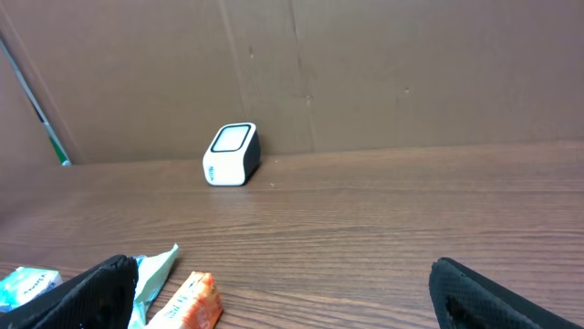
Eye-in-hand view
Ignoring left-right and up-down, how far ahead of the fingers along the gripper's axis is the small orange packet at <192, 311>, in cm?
about 11.4cm
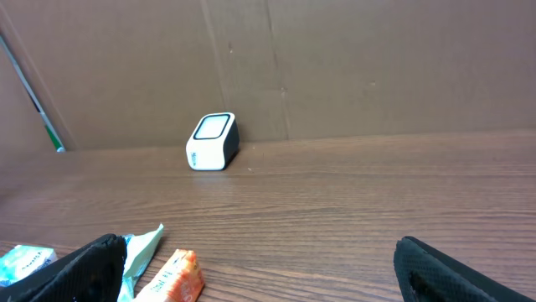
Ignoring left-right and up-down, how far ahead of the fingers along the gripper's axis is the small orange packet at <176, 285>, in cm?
about 11.4cm
